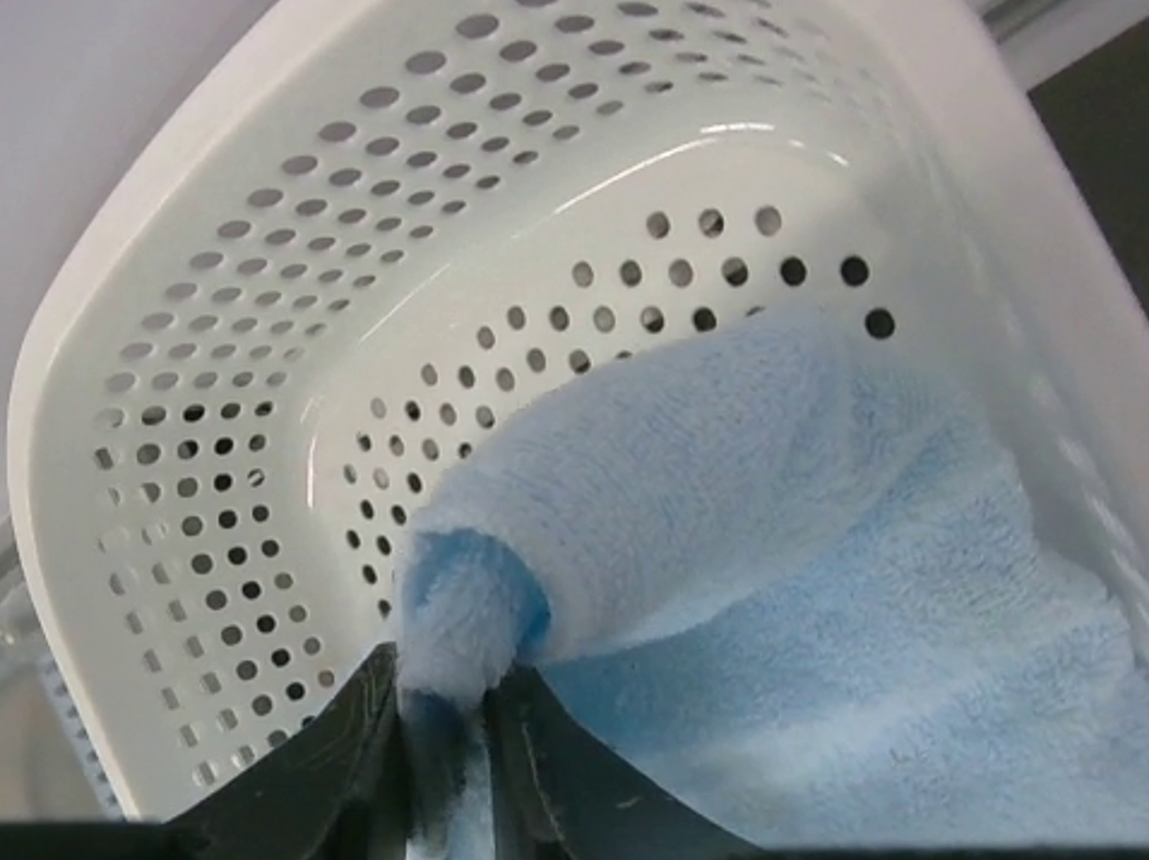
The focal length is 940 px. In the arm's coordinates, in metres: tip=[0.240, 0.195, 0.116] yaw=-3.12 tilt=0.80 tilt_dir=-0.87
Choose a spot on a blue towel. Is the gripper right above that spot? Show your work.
Blue towel: pixel (753, 544)
Going straight down, the gripper lands at: (656, 540)
Offset right in the image ≈ 0.033 m
Offset up in the image ≈ 0.014 m
Image right, in the arm's axes = (cos(yaw), sin(yaw)) = (cos(-3.12), sin(-3.12)) = (-1.000, -0.022)
Image up, in the arm's axes = (-sin(yaw), cos(yaw)) = (0.022, -1.000)
Move = offset right · image right + offset up · image up = 0.033 · (-1.000, -0.022) + 0.014 · (0.022, -1.000) = (-0.033, -0.015) m
New position = tip + move = (0.240, 0.195) + (-0.033, -0.015) = (0.207, 0.180) m
Distance to move = √((-0.033)² + (-0.015)²) = 0.036 m
Lined up (within 0.02 m)? 0.036 ≥ 0.02, so no
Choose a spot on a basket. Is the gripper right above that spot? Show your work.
Basket: pixel (448, 190)
Going straight down, the gripper lands at: (656, 540)
Offset right in the image ≈ -0.048 m
Offset up in the image ≈ 0.079 m
Image right, in the arm's axes = (cos(yaw), sin(yaw)) = (cos(-3.12), sin(-3.12)) = (-1.000, -0.022)
Image up, in the arm's axes = (-sin(yaw), cos(yaw)) = (0.022, -1.000)
Move = offset right · image right + offset up · image up = -0.048 · (-1.000, -0.022) + 0.079 · (0.022, -1.000) = (0.050, -0.078) m
New position = tip + move = (0.240, 0.195) + (0.050, -0.078) = (0.290, 0.117) m
Distance to move = √(0.050² + (-0.078)²) = 0.093 m
Lined up (within 0.02 m)? 0.093 ≥ 0.02, so no
